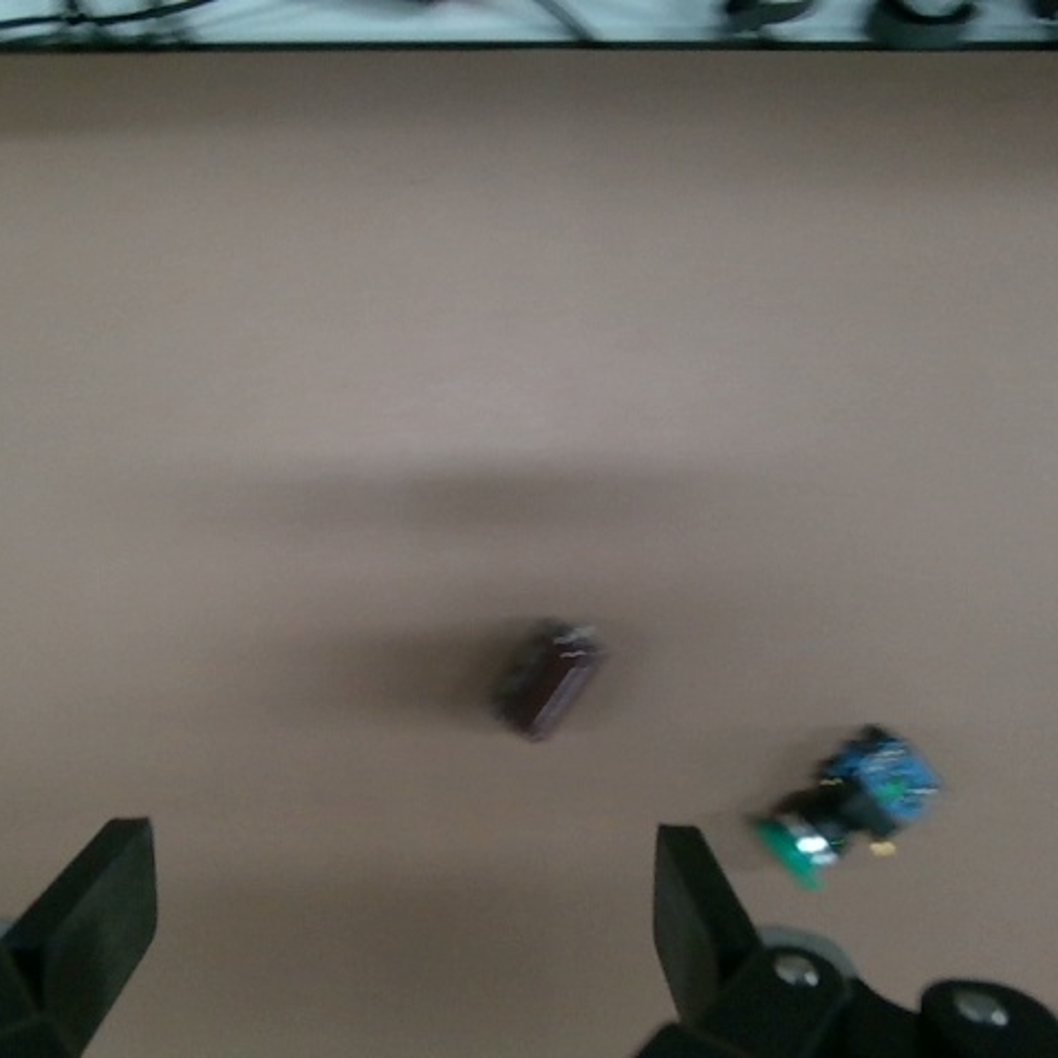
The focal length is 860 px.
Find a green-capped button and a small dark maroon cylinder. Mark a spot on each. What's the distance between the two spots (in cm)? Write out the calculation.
Green-capped button: at (849, 801), depth ≈ 38.9 cm
Small dark maroon cylinder: at (543, 679), depth ≈ 38.4 cm
Offset across the image ≈ 15.2 cm
Depth offset = 38.9 - 38.4 = 0.5 cm
Total distance = √(offset across the image² + depth offset²) = √(15.2² + 0.5²) = 15.2 cm
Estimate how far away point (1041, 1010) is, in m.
0.096
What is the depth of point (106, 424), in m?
0.402
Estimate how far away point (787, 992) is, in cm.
10.0
